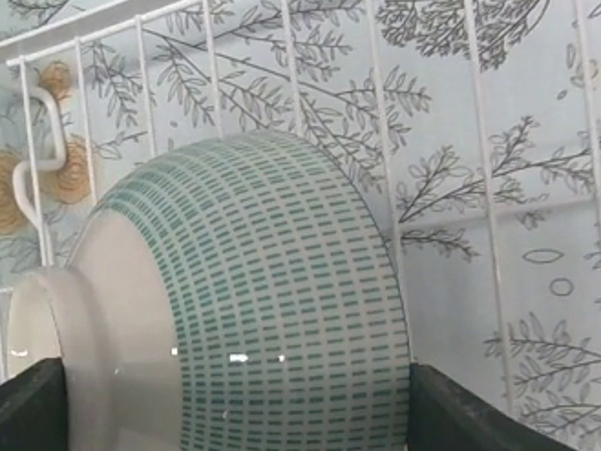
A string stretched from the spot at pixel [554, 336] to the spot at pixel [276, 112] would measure 124 mm.
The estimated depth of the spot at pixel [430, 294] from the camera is 246 mm.
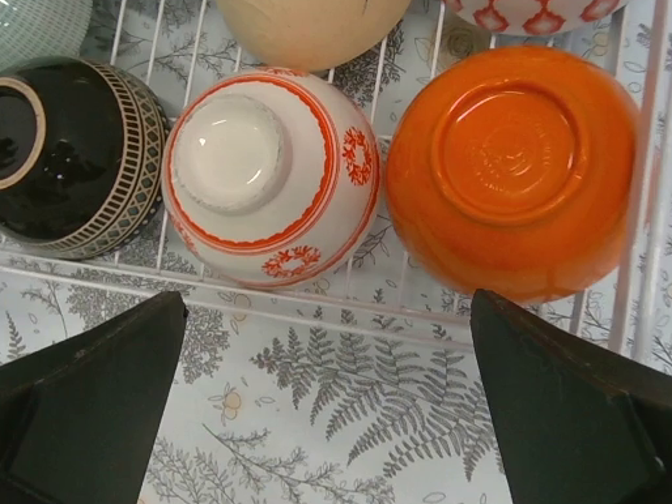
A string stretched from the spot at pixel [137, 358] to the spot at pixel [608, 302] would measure 247 mm.
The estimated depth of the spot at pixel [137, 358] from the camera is 114 mm.
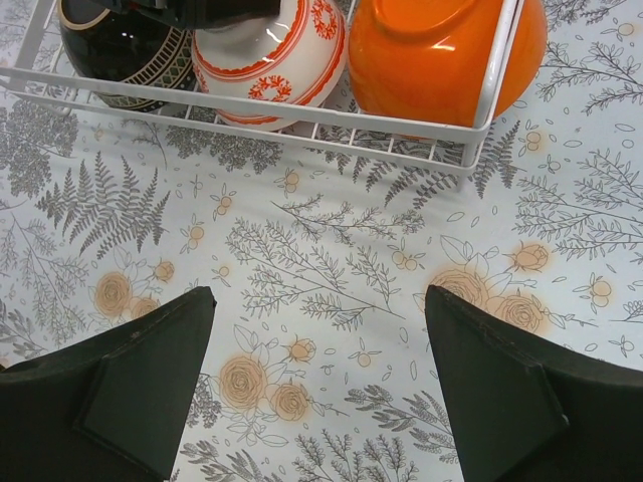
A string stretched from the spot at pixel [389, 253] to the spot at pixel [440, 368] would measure 161 mm.
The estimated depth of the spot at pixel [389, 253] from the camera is 288 mm.
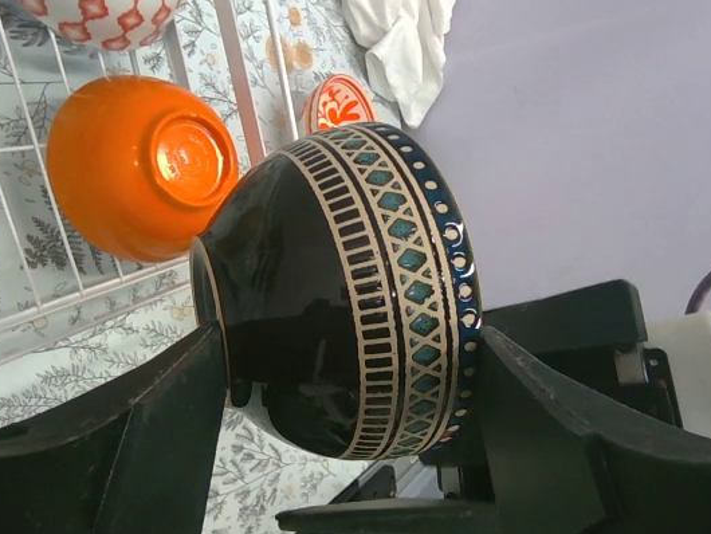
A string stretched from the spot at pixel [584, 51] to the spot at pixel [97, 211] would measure 596 mm.
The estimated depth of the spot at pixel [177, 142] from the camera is 293 mm.
